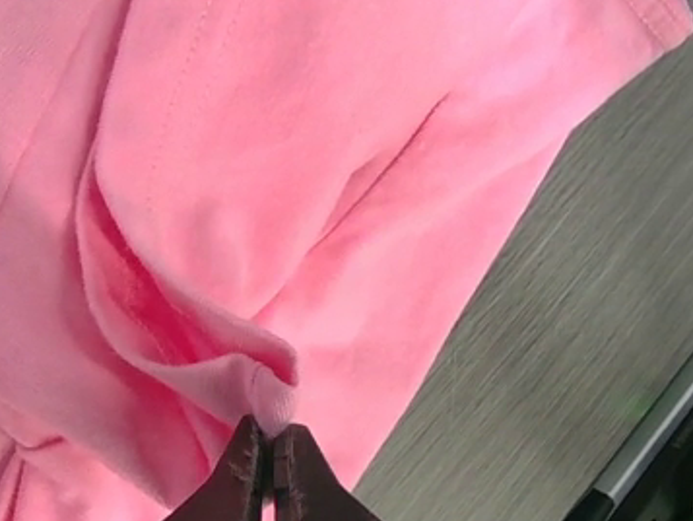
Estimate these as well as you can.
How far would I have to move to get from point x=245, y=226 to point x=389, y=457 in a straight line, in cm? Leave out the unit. 10.9
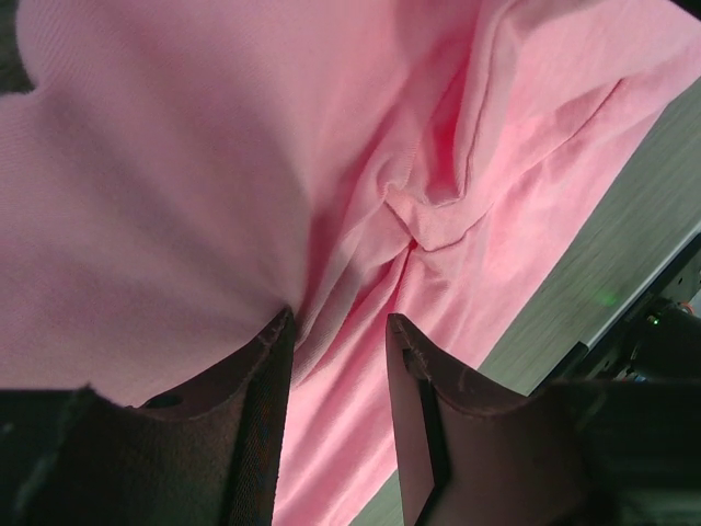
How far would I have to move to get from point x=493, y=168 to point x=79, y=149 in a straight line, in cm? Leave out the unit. 13.7
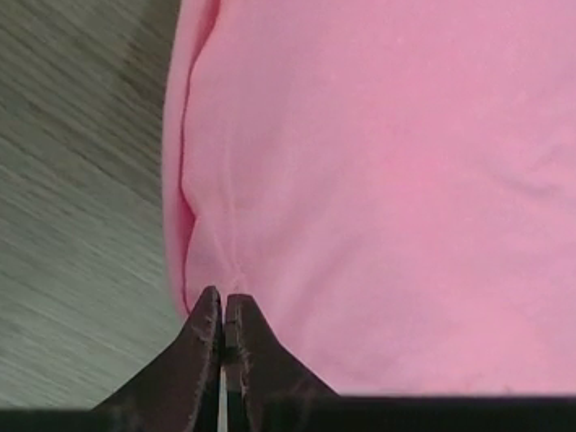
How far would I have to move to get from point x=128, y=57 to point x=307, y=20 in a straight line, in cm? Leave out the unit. 6.5
